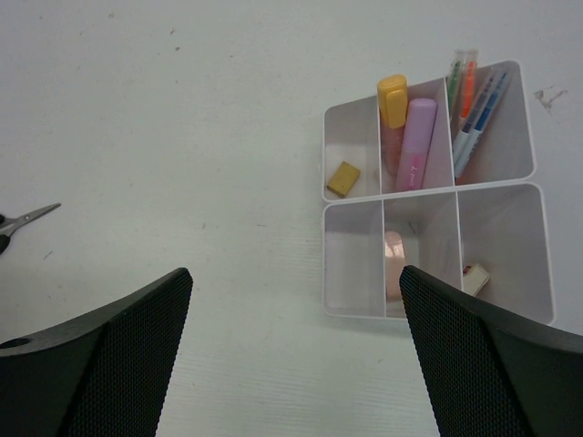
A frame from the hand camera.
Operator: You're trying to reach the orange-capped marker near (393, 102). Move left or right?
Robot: right
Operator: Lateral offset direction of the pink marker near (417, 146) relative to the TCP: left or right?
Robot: right
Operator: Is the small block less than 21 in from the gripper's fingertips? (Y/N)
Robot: Y
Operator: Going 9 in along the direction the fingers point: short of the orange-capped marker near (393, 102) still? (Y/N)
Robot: N
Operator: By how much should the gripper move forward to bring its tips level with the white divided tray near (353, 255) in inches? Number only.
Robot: 5.1
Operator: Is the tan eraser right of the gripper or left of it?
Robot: right
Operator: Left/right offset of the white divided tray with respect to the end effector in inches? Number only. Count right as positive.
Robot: 2.3
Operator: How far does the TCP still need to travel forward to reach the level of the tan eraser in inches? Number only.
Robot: 7.5
